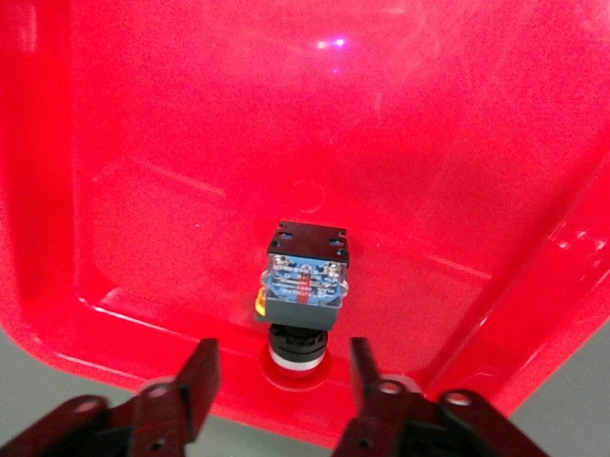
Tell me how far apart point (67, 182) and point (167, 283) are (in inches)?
2.71

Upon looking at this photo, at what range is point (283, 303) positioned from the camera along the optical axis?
148 millimetres

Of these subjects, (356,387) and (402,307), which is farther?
(402,307)

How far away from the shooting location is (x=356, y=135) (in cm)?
15.2

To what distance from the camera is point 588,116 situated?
0.457 feet

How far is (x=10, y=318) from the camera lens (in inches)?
7.25

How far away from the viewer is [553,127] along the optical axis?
142 mm

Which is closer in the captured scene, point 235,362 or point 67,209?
point 67,209

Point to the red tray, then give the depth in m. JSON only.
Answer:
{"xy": [143, 143], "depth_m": 0.162}

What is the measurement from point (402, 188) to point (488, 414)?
9.2 centimetres

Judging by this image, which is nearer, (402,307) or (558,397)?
(402,307)

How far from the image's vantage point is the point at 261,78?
0.473 feet

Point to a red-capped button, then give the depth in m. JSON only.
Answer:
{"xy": [305, 276], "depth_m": 0.147}

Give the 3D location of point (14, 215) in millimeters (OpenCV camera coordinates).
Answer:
(-128, -7, 160)

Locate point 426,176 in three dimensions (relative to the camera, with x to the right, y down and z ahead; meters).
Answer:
(0.050, -0.024, 0.157)

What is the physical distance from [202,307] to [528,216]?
0.17 m

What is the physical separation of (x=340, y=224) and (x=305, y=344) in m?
0.06

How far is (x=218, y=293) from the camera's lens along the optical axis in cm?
20.0

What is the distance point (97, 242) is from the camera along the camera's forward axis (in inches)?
7.53
